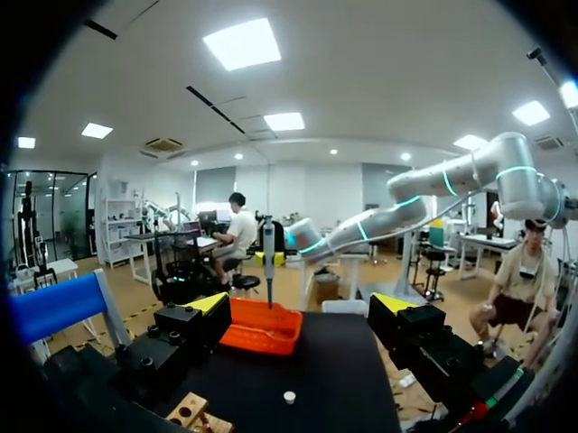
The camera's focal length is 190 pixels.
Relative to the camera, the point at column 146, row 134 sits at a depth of 242.6 cm.
